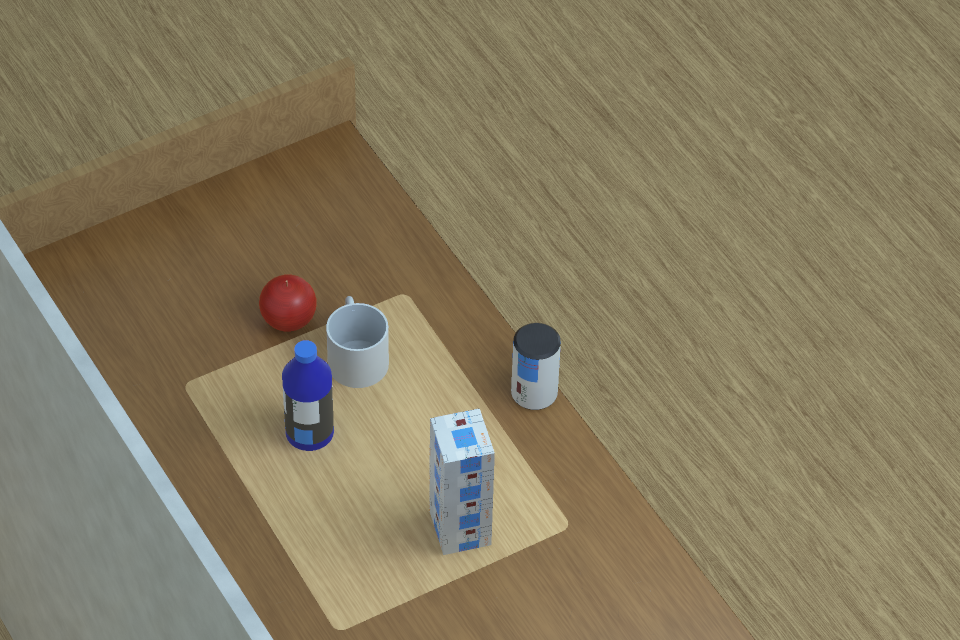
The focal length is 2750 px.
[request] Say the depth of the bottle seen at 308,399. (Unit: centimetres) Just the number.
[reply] 375
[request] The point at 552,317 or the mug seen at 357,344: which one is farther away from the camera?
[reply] point at 552,317
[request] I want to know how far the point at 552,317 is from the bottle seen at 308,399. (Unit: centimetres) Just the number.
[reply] 120
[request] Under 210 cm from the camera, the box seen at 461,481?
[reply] no
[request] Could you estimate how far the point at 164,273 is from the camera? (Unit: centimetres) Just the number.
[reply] 404
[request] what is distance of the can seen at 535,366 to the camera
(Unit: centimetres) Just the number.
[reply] 381
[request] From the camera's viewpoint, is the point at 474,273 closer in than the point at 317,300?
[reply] no
